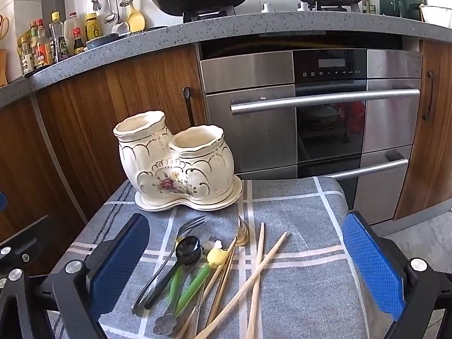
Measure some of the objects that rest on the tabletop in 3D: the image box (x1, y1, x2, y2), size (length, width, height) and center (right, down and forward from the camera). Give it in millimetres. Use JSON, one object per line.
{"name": "black spoon", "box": [144, 236, 203, 310], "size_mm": [113, 28, 16], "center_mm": [-73, 129, 282]}

